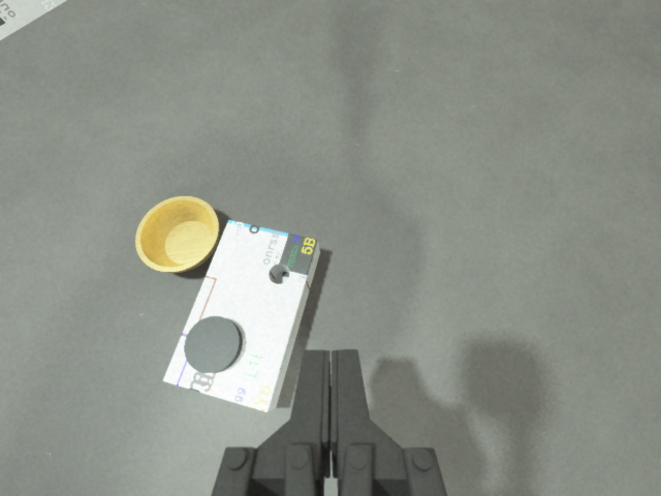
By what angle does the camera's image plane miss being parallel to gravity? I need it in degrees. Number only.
69

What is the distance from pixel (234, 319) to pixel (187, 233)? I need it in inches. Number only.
3.1

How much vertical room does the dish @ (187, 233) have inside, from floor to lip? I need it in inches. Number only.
0.6

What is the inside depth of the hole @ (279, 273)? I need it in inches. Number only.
0.6

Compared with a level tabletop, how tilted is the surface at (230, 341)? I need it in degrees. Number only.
0

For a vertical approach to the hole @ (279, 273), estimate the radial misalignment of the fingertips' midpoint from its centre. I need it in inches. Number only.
2.4

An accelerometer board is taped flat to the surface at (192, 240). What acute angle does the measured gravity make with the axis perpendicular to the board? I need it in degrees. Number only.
0

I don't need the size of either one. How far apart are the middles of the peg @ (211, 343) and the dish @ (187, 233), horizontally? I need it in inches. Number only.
3.0

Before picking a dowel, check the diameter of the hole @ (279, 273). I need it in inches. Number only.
0.5

